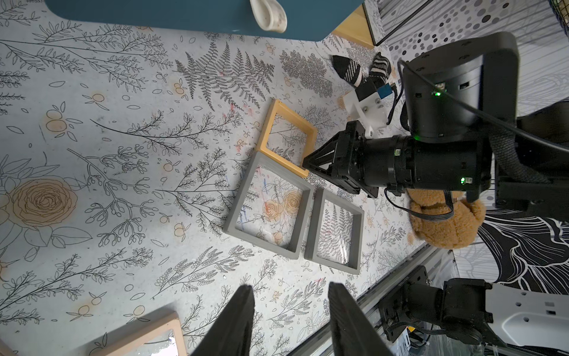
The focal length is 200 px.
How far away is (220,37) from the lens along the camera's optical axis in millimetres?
299

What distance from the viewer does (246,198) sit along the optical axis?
276 mm

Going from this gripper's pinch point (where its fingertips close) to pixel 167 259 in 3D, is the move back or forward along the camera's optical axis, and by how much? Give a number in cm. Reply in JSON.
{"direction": "forward", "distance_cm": 11.8}

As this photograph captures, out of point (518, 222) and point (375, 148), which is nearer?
point (375, 148)

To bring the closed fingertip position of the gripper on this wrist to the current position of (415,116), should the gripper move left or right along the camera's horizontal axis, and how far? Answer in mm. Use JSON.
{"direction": "right", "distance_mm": 123}

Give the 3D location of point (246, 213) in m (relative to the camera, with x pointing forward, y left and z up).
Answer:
(0.273, 0.057, -0.044)

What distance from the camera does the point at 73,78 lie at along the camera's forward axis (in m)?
0.20

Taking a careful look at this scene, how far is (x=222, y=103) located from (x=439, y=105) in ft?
0.83

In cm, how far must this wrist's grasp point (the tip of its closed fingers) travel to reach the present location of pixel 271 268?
19.6

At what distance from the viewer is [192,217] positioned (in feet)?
0.77

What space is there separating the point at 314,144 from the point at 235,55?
0.19 m

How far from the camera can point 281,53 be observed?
0.36m

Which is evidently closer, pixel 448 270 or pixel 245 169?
pixel 245 169

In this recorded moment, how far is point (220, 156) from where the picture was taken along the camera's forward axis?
268 millimetres

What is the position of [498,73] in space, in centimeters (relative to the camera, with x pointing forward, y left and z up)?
(14.9, -15.8, 7.5)

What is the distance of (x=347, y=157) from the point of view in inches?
9.76

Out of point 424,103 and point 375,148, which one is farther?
point 375,148

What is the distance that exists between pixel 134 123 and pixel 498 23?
860mm

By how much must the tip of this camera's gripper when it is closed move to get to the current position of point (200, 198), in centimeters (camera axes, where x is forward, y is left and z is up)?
(14.8, 10.7, 2.9)

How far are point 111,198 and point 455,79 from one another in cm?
32.5

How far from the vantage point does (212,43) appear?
0.29 metres

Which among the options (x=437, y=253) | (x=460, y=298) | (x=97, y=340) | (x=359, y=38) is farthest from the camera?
(x=437, y=253)

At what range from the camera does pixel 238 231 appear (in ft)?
0.80

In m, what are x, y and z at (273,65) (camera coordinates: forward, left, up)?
(0.349, 0.024, 0.186)

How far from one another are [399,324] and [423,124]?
34.7 centimetres

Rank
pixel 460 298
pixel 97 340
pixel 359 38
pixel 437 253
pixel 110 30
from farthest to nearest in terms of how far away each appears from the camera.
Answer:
1. pixel 437 253
2. pixel 359 38
3. pixel 460 298
4. pixel 110 30
5. pixel 97 340

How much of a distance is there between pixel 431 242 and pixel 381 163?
40.7 cm
